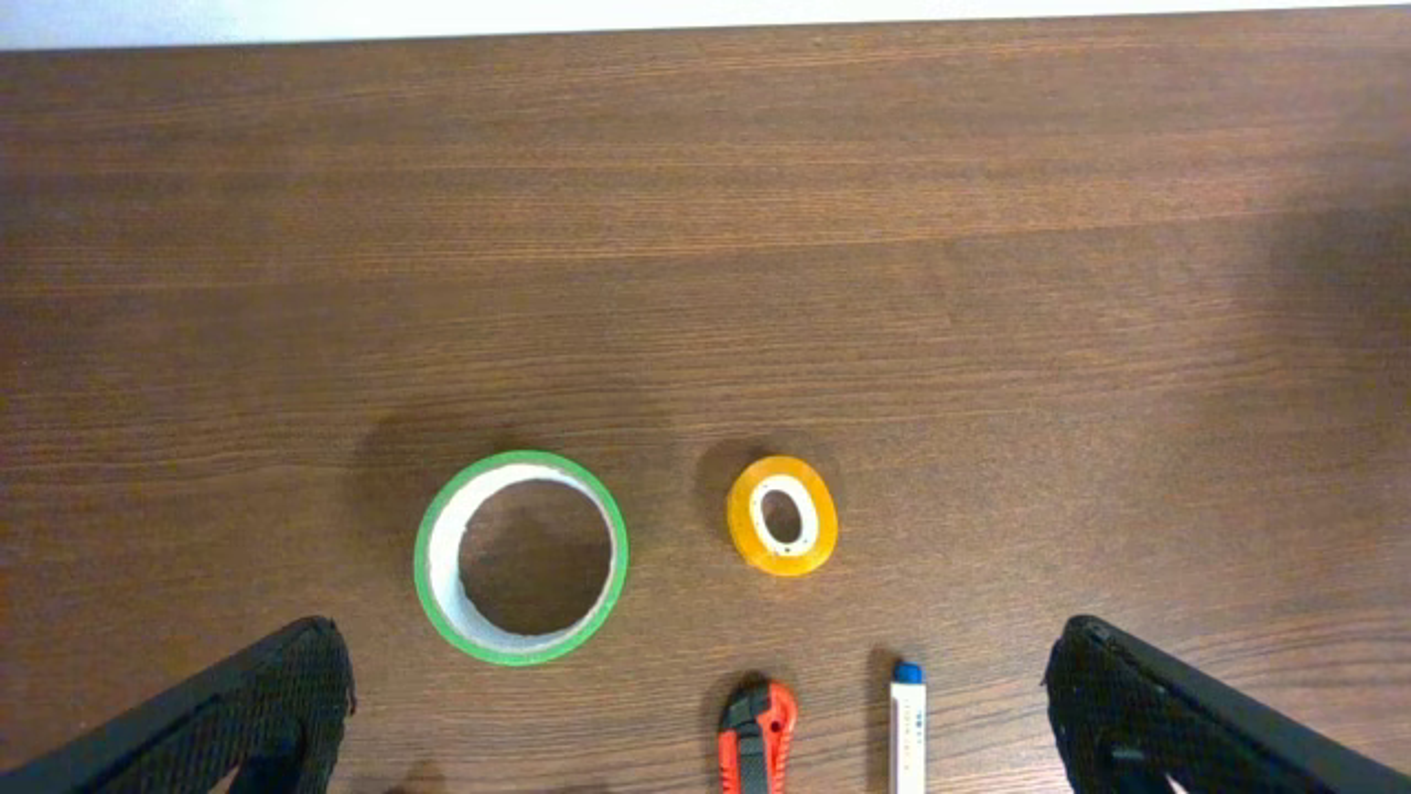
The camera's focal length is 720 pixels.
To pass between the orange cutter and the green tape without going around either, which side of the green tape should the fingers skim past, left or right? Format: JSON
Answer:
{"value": "right"}
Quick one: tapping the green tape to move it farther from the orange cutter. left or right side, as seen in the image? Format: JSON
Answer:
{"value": "right"}
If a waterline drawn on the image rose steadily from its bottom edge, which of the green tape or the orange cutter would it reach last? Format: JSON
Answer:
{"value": "the green tape"}
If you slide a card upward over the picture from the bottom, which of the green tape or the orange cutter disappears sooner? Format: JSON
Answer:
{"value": "the orange cutter"}
